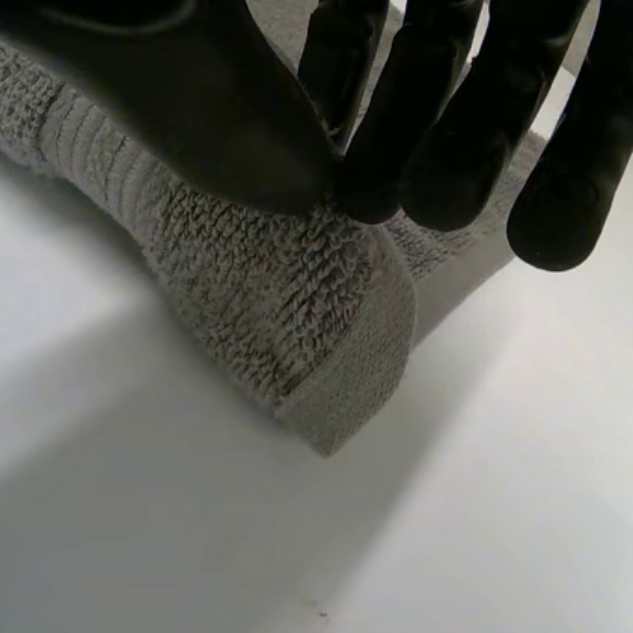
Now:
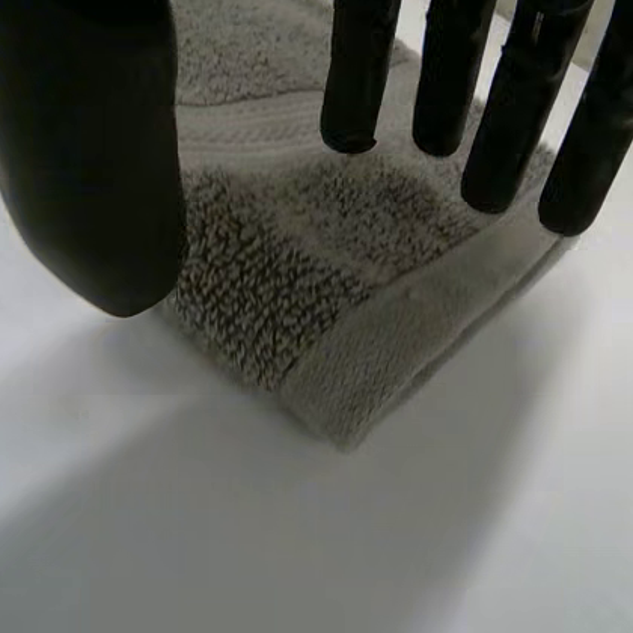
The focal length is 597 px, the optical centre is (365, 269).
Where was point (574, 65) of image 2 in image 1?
hidden
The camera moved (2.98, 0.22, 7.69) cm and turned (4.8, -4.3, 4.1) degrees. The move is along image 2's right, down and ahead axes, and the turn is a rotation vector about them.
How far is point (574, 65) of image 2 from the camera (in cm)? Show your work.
Same point in image 1: hidden, so can't triangulate
Depth ≈ 59.1 cm
